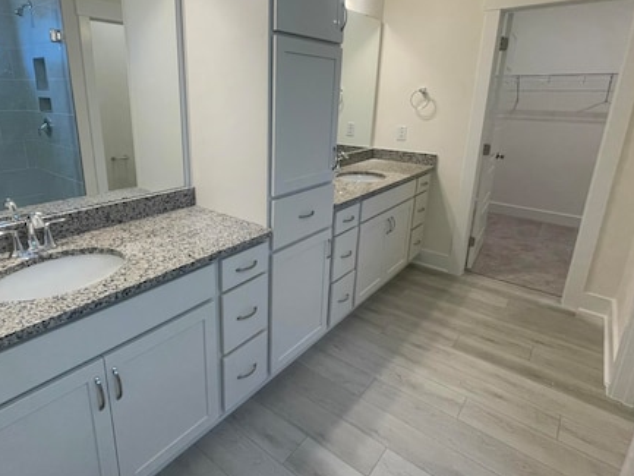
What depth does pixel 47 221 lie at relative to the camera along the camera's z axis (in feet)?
4.03

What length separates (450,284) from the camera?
10.2ft

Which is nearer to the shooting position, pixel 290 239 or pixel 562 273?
pixel 290 239

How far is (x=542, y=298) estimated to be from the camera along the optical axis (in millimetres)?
2997

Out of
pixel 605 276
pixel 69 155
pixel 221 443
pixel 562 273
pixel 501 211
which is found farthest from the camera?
pixel 501 211

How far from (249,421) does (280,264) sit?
0.71 metres

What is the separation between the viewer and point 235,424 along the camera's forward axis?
1.70 m

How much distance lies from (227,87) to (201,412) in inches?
50.5

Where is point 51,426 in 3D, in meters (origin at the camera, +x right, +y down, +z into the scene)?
(-0.70, 0.49, 0.95)

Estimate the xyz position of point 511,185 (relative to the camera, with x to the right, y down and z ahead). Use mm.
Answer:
(2325, -683, 4860)

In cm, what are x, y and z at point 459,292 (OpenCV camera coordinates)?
(103, 38, 300)

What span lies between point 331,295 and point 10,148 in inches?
64.0

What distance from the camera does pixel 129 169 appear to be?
1.56 m

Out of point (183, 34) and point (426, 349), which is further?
point (426, 349)

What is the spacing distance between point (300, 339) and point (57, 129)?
145 cm

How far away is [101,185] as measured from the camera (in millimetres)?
1465

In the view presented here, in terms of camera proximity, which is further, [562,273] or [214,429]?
[562,273]

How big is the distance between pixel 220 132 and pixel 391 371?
151 centimetres

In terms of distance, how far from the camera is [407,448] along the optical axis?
1.70 meters

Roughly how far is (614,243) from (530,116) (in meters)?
2.45

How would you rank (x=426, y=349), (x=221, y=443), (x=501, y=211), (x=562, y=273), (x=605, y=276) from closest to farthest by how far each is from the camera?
(x=221, y=443) → (x=426, y=349) → (x=605, y=276) → (x=562, y=273) → (x=501, y=211)

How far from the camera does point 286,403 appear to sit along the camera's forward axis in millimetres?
1844

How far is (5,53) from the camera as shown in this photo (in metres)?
1.07
